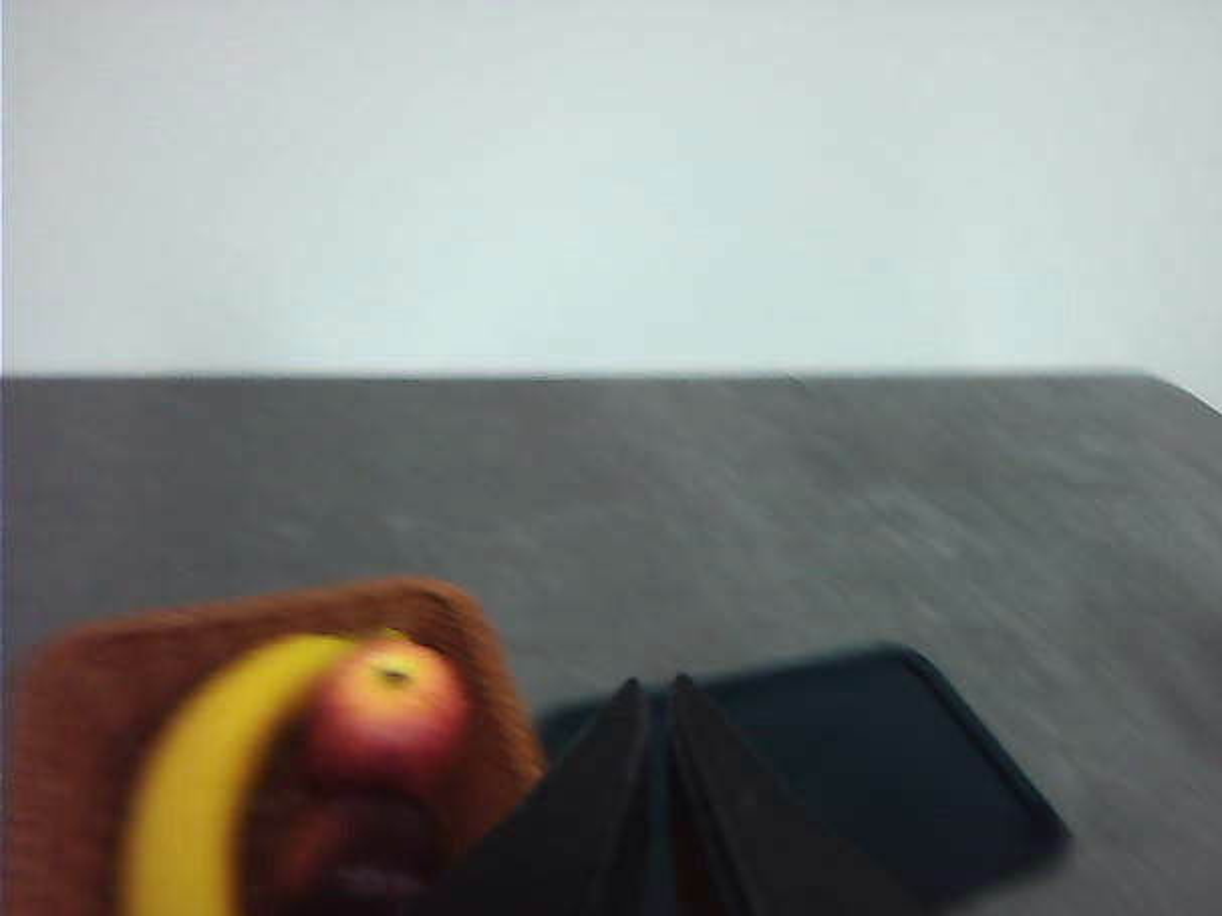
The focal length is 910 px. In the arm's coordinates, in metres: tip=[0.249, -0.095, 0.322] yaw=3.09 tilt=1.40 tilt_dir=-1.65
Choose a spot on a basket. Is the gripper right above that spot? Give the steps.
Basket: pixel (101, 687)
Going straight down, the gripper lands: below the image
Gap right in the image: about -0.210 m
Gap up in the image: about 0.212 m
Image right, in the arm's axes = (cos(yaw), sin(yaw)) = (cos(3.09), sin(3.09)) = (-0.999, 0.052)
Image up, in the arm's axes = (-sin(yaw), cos(yaw)) = (-0.052, -0.999)
Move = gap right * image right + gap up * image up = -0.210 * (-0.999, 0.052) + 0.212 * (-0.052, -0.999) = (0.199, -0.223) m
Target = tip + move = (0.249, -0.095) + (0.199, -0.223) = (0.448, -0.318) m
Length of the move = sqrt(0.199^2 + (-0.223)^2) = 0.299 m
Lined up (within 0.02 m)? 0.299 >= 0.02, so no
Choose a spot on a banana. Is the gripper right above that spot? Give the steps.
Banana: pixel (192, 788)
Going straight down, the gripper lands: below the image
Gap right in the image: about -0.150 m
Gap up in the image: about 0.163 m
Image right, in the arm's axes = (cos(yaw), sin(yaw)) = (cos(3.09), sin(3.09)) = (-0.999, 0.052)
Image up, in the arm's axes = (-sin(yaw), cos(yaw)) = (-0.052, -0.999)
Move = gap right * image right + gap up * image up = -0.150 * (-0.999, 0.052) + 0.163 * (-0.052, -0.999) = (0.141, -0.171) m
Target = tip + move = (0.249, -0.095) + (0.141, -0.171) = (0.390, -0.266) m
Length of the move = sqrt(0.141^2 + (-0.171)^2) = 0.222 m
Lined up (within 0.02 m)? 0.222 >= 0.02, so no
